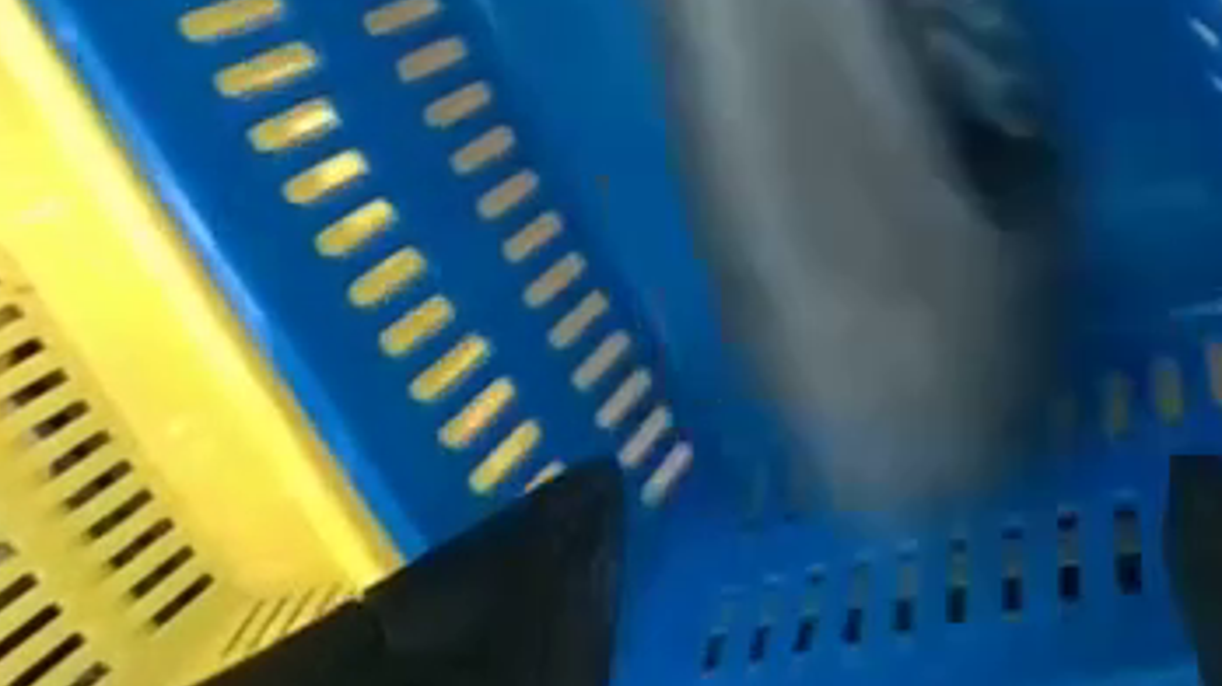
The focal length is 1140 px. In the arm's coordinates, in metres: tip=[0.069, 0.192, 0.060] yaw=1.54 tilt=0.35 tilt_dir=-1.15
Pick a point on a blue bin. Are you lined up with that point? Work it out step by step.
Blue bin: at (1195, 302)
Going straight down, the gripper lands at: (968, 307)
Error right in the picture ≈ 0.028 m
Error up in the picture ≈ -0.004 m
Picture right, in the arm's axes = (cos(yaw), sin(yaw)) = (cos(1.54), sin(1.54)) = (0.031, 1.000)
Picture up, in the arm's axes = (-sin(yaw), cos(yaw)) = (-1.000, 0.031)
Move = error right × picture right + error up × picture up = 0.028 × (0.031, 1.000) + (-0.004) × (-1.000, 0.031) = (0.005, 0.028) m
New position = tip + move = (0.069, 0.192) + (0.005, 0.028) = (0.074, 0.220) m
Length of the move = √(0.005² + 0.028²) = 0.028 m
Lined up (within 0.02 m)? 0.028 ≥ 0.02, so no
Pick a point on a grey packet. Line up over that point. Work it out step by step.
Grey packet: at (831, 127)
Going straight down, the gripper lands at: (968, 307)
Error right in the picture ≈ -0.018 m
Error up in the picture ≈ 0.022 m
Picture right, in the arm's axes = (cos(yaw), sin(yaw)) = (cos(1.54), sin(1.54)) = (0.031, 1.000)
Picture up, in the arm's axes = (-sin(yaw), cos(yaw)) = (-1.000, 0.031)
Move = error right × picture right + error up × picture up = -0.018 × (0.031, 1.000) + 0.022 × (-1.000, 0.031) = (-0.023, -0.017) m
New position = tip + move = (0.069, 0.192) + (-0.023, -0.017) = (0.046, 0.175) m
Length of the move = √((-0.023)² + (-0.017)²) = 0.029 m
Already lined up (within 0.02 m)? 0.029 ≥ 0.02, so no
